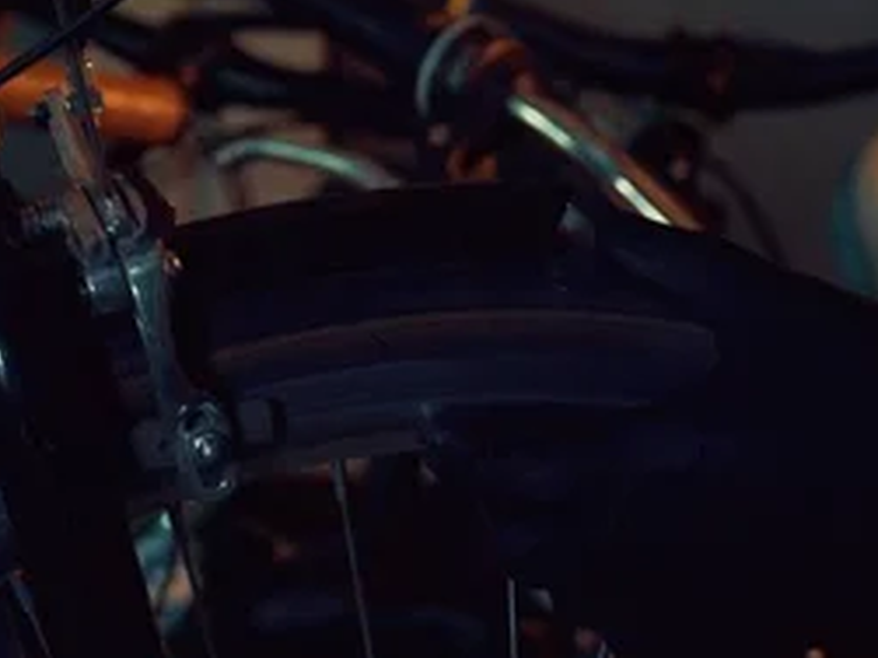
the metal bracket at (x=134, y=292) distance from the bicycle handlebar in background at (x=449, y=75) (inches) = 14
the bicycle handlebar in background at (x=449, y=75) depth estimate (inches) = 50
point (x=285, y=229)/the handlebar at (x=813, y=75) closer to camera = point (x=285, y=229)
